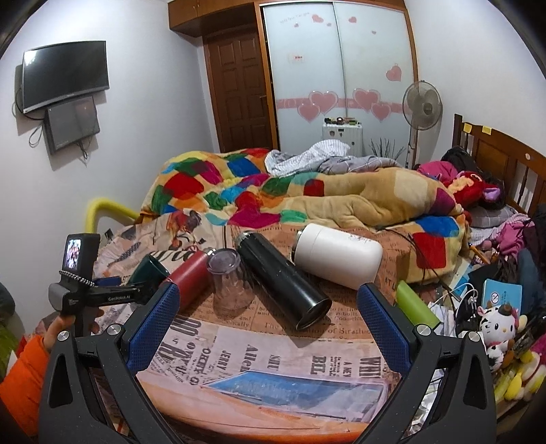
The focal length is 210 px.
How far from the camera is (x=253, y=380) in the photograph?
22.9cm

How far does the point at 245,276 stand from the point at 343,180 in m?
0.55

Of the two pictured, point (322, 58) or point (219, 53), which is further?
point (219, 53)

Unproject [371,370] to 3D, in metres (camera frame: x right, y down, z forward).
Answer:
(0.141, 0.193, 0.208)

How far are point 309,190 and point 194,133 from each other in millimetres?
2177

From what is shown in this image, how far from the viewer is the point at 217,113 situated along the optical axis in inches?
102.20

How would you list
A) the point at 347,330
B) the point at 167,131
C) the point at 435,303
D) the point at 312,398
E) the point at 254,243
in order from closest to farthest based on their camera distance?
the point at 312,398, the point at 347,330, the point at 254,243, the point at 435,303, the point at 167,131

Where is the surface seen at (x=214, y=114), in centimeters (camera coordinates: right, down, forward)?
(-73.0, -156.5, 260.4)

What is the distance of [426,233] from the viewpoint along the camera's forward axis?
0.48 metres

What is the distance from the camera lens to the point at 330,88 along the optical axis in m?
1.67

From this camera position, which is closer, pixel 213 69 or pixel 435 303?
pixel 435 303

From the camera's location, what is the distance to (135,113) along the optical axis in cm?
136.3

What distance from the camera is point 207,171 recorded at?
941 mm

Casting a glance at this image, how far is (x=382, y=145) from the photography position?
182.6 centimetres

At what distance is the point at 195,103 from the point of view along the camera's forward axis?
90.64 inches

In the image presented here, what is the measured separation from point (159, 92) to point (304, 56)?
1470 mm

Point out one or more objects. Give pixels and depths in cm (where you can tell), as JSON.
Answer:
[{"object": "white flask", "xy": [338, 254], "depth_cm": 29.9}, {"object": "colourful quilt", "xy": [273, 191], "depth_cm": 83.9}, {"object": "black flask", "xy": [283, 277], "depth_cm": 29.6}, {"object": "green cup", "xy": [150, 272], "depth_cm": 33.7}, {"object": "upside-down clear tumbler", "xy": [229, 280]}]

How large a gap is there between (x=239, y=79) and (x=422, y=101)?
7.175 ft
